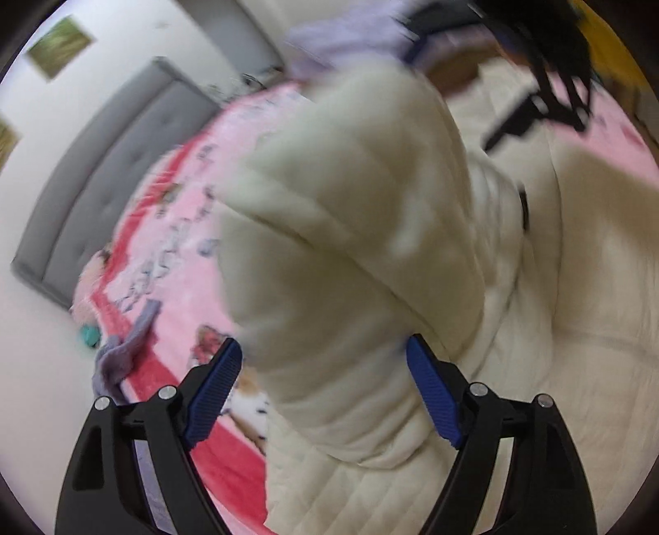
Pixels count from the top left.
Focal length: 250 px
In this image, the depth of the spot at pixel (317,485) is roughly 0.16 m.
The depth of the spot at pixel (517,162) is 0.21 m.
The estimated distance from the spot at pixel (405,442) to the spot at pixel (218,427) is 0.28 m.
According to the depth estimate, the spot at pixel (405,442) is 0.14 m from the camera.
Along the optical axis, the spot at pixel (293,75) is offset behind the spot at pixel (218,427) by 0.15 m.
